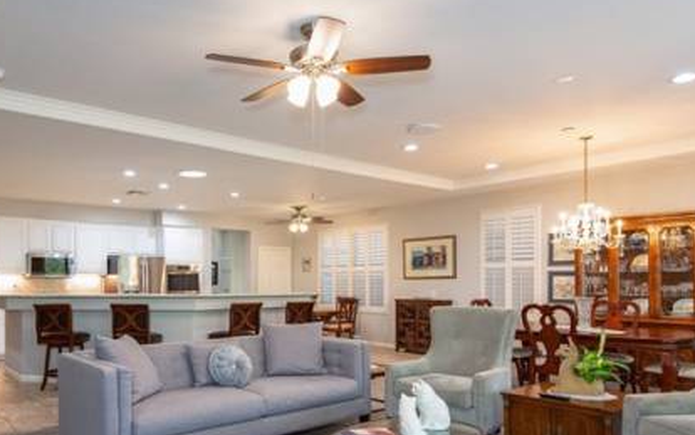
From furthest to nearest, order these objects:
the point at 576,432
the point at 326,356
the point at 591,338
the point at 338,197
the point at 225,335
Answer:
the point at 338,197 > the point at 225,335 > the point at 591,338 > the point at 326,356 > the point at 576,432

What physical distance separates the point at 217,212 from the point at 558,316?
5.92 m

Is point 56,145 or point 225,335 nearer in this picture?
point 56,145

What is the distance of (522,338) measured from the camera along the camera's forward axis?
18.3 feet

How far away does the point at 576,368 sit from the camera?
377 centimetres

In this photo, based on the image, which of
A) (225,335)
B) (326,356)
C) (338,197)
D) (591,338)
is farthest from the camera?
(338,197)

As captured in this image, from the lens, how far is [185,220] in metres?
10.2

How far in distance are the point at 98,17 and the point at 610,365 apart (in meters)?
3.71

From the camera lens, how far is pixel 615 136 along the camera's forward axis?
6.28m

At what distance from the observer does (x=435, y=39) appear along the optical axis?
364 centimetres

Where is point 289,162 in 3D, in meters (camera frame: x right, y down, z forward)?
(-0.68, -0.60, 6.26)

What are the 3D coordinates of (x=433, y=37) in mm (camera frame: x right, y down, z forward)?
(472, -1057, 3621)

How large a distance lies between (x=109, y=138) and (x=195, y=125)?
785 millimetres

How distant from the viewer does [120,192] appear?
7.75 m

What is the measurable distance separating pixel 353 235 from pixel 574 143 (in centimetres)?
497

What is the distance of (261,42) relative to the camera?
350cm

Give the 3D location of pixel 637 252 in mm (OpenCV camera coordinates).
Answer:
(3215, 446, 7171)

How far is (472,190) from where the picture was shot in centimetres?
862

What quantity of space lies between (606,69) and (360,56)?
176 cm

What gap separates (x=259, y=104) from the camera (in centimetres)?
465

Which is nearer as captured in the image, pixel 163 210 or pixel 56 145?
pixel 56 145

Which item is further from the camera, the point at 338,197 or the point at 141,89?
the point at 338,197

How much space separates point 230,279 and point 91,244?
3.28 m
